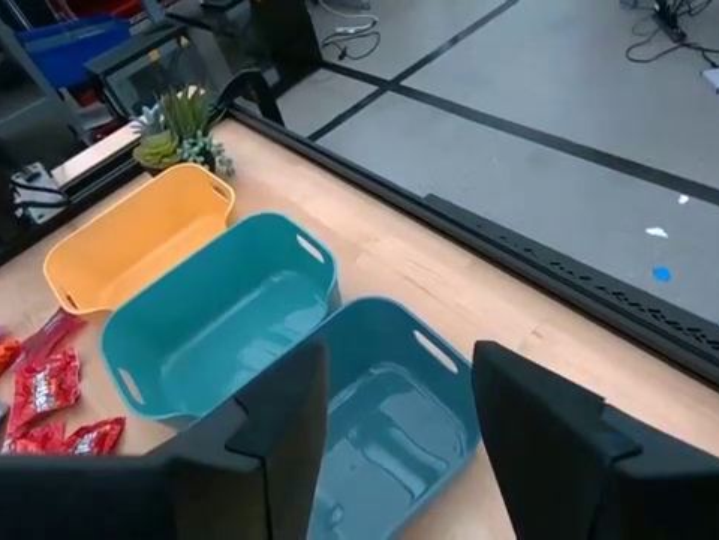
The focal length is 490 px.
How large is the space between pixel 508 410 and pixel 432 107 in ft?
7.648

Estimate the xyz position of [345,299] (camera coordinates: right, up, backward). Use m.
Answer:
(-0.015, -0.030, -0.493)

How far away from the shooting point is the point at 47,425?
0.474 meters

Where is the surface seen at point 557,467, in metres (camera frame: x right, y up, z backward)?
(0.029, -0.029, -0.071)

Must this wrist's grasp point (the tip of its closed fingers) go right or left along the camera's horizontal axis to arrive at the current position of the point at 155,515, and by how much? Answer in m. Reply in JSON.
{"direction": "left", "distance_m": 0.025}

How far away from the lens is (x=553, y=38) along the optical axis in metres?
2.404

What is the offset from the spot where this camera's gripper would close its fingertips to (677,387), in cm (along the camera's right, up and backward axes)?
(22.5, -6.8, -24.6)

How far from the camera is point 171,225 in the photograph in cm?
61.4

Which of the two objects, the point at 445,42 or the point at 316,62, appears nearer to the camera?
the point at 445,42

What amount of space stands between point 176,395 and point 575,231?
1.423m

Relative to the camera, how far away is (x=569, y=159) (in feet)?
5.852

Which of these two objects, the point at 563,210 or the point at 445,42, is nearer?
the point at 563,210

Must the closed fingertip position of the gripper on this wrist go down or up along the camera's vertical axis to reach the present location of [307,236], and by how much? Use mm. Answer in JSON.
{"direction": "up", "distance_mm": 51}

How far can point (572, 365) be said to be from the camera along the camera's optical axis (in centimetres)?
38.7

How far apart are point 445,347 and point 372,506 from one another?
5.15 inches

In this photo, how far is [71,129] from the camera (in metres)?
2.739

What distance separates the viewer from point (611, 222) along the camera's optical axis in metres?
1.543

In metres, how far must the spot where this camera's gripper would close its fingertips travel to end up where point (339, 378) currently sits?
0.308

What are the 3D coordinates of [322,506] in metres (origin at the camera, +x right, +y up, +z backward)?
(-0.028, -0.177, -0.360)

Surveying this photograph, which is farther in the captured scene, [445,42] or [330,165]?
[445,42]

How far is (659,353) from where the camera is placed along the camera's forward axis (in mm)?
371

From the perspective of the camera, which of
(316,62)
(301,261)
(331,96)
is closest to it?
(301,261)

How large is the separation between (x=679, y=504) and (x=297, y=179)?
0.632 meters

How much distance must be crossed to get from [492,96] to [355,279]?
1956mm

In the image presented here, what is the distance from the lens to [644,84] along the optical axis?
1.971 meters

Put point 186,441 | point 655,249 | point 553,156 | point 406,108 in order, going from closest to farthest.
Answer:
point 186,441, point 655,249, point 553,156, point 406,108

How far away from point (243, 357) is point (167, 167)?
1.050 ft
